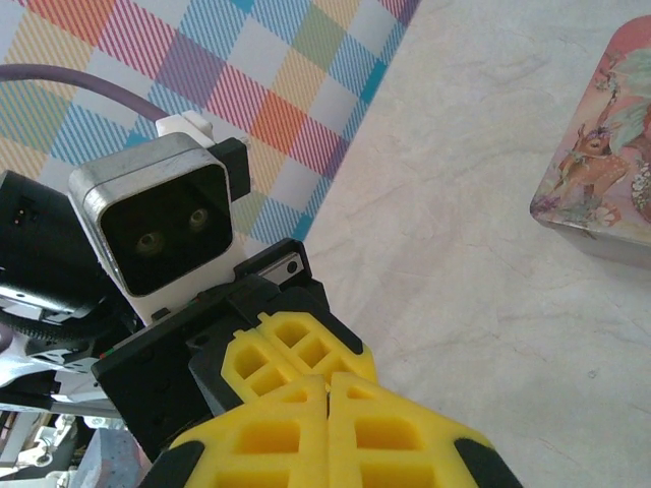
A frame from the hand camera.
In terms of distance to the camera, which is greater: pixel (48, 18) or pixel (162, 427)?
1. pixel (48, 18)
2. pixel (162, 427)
1
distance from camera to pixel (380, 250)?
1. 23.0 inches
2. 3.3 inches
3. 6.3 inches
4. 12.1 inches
1
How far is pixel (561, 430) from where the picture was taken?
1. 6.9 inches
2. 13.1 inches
2
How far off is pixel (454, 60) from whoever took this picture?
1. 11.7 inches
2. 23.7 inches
2
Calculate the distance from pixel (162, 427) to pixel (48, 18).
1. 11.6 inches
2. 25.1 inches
2
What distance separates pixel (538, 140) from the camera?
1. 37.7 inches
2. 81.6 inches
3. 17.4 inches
3
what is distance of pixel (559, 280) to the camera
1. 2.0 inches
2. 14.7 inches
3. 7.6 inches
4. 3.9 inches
2
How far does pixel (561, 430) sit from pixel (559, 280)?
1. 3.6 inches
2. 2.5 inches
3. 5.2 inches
3
